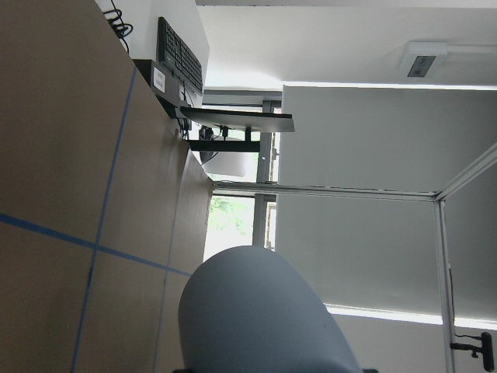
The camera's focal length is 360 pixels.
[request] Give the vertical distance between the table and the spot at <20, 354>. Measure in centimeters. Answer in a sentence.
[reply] Relative to the table, the height of the spot at <20, 354> is 0.0 cm.
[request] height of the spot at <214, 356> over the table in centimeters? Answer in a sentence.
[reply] The spot at <214, 356> is 34.9 cm above the table.
